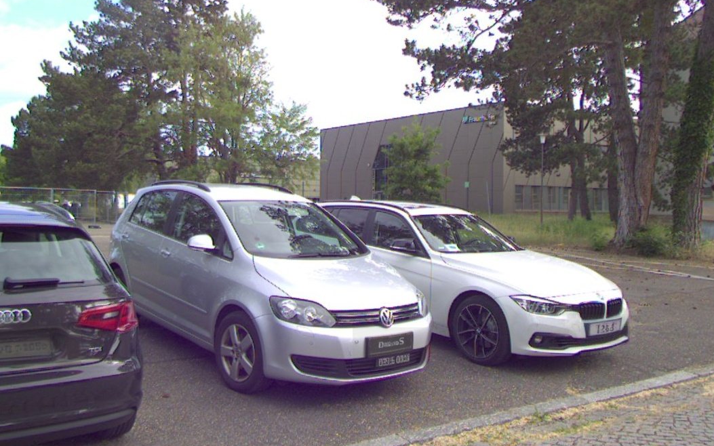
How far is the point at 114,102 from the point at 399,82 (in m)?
29.0

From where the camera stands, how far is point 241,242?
5.31 metres

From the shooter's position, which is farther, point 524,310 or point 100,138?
point 100,138

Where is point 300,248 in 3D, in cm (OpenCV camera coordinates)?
(-49, 21, 564)

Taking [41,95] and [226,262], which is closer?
[226,262]

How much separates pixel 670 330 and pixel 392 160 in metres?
40.5

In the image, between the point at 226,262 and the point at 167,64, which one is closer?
the point at 226,262

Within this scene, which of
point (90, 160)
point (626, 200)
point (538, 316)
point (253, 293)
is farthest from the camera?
point (90, 160)

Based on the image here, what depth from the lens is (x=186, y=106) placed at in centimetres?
4908

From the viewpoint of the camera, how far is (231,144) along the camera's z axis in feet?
157

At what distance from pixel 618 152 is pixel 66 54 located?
4163 cm

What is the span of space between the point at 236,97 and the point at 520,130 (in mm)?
20717

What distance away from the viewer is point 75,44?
46733 millimetres

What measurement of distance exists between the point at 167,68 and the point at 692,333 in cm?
4190

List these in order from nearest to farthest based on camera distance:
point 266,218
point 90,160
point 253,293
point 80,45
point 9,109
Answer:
point 253,293, point 266,218, point 90,160, point 80,45, point 9,109

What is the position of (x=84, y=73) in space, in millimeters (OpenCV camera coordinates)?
(-19712, -10390, 45966)

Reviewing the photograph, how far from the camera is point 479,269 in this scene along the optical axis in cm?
666

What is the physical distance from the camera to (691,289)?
460 inches

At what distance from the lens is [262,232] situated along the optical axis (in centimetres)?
701

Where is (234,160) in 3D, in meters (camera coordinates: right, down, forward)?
(-8.57, -4.24, 45.87)

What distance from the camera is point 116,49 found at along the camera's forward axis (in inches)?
1808

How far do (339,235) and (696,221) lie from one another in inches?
745

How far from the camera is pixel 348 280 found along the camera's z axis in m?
5.28
